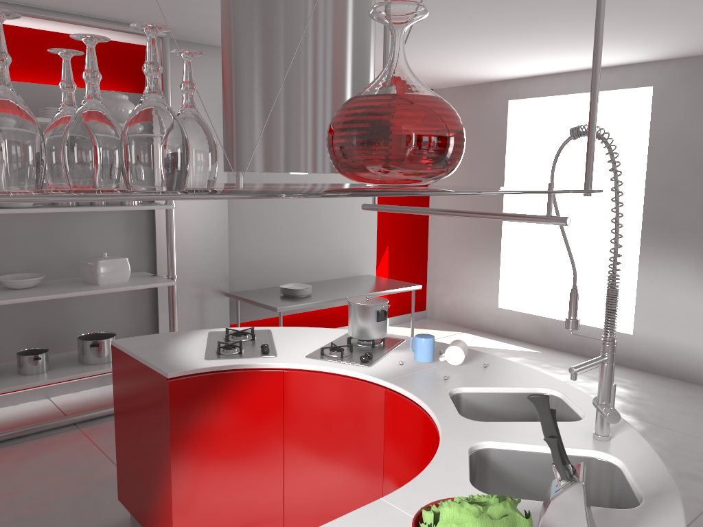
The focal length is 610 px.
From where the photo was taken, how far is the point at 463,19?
3742 mm

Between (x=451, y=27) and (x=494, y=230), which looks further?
(x=494, y=230)

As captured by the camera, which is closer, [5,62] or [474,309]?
[5,62]

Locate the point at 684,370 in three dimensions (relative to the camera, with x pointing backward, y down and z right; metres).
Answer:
(-5.00, 0.88, 2.74)

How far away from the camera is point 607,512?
1407mm

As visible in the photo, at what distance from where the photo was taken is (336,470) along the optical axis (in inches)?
97.9

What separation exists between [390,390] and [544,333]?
161 inches

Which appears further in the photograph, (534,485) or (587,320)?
(587,320)

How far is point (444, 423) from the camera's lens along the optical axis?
75.0 inches

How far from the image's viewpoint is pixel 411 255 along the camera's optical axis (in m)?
6.85

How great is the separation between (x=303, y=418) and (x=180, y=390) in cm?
51

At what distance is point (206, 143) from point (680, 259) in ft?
16.9

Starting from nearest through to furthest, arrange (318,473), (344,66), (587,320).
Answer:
(344,66), (318,473), (587,320)

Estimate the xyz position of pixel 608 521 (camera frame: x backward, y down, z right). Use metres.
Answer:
(-1.37, 0.58, 0.58)

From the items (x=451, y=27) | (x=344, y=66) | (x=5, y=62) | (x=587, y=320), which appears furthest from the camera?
(x=587, y=320)

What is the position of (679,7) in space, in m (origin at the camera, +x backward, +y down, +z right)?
(-3.41, -1.44, 1.84)

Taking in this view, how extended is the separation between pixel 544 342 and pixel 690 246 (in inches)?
64.5

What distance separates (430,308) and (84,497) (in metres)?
4.62

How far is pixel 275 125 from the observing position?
7.60ft

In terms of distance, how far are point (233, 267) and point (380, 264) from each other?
2.00 meters

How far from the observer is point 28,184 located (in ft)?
1.64

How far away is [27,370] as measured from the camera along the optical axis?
3696 millimetres

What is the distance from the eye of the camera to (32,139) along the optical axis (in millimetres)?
495
